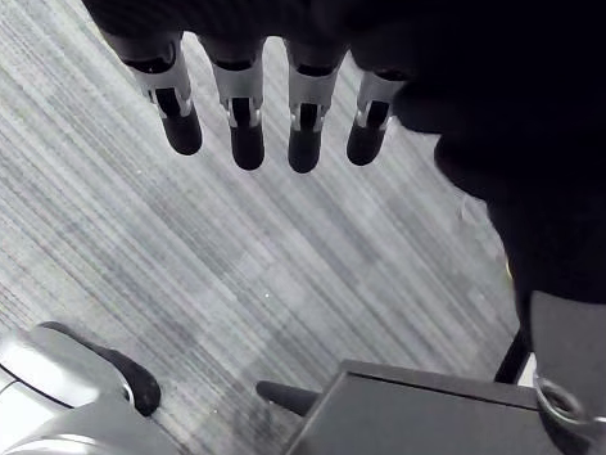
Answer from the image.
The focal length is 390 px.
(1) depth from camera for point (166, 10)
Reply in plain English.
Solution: Depth: 72 mm.
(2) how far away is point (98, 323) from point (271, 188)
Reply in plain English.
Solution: ~325 mm
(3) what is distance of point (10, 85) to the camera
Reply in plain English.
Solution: Roughly 538 mm from the viewpoint.
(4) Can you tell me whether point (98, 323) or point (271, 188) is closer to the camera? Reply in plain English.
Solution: point (98, 323)
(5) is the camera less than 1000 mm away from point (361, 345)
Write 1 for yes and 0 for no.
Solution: 1
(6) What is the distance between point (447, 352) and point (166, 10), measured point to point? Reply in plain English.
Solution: Approximately 843 mm.
